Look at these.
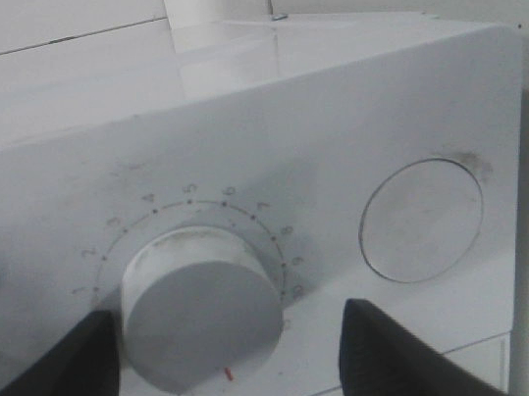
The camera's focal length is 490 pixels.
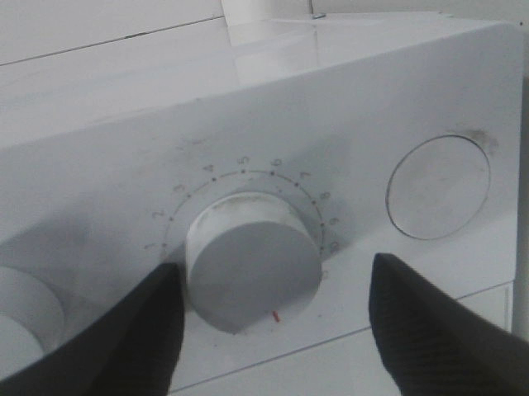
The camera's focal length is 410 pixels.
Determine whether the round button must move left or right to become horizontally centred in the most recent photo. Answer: Left
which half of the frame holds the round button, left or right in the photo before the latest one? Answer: Right
